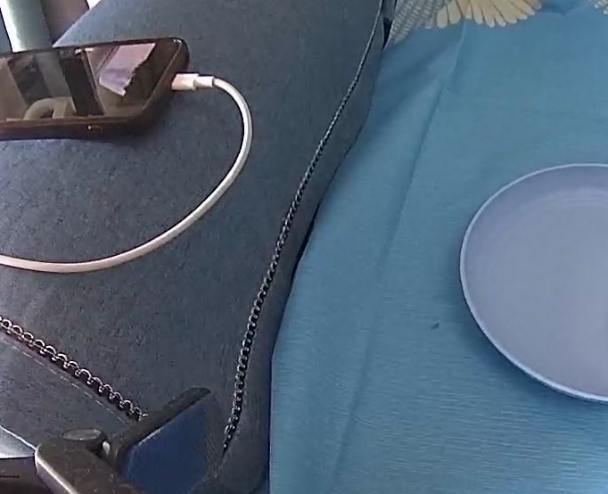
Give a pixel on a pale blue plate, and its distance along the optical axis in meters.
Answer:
(577, 246), 0.422 meters

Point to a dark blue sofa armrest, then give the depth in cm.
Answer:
[176,139], 35.0 cm

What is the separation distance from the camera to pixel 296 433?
0.35 meters

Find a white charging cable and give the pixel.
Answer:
[168, 237]

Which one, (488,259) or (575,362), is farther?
(488,259)

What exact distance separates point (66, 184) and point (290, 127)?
0.556 feet

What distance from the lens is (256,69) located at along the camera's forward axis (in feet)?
1.35

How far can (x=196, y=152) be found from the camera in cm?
35.1

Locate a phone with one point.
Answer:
[61,90]

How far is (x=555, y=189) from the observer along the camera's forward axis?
0.45 m

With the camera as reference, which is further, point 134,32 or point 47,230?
point 134,32

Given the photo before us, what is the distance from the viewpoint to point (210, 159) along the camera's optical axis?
354mm

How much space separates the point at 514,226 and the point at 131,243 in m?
0.26

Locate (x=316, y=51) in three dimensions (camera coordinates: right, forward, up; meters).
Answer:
(0.006, 0.472, 0.142)

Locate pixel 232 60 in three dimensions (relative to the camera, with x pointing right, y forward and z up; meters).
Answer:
(-0.048, 0.403, 0.115)

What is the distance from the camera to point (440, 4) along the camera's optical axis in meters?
0.65

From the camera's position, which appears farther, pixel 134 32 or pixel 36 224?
pixel 134 32

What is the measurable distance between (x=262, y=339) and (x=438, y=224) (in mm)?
156

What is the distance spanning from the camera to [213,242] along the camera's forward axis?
1.170 feet

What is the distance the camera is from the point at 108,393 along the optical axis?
0.28 m

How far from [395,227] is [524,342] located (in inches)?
5.06
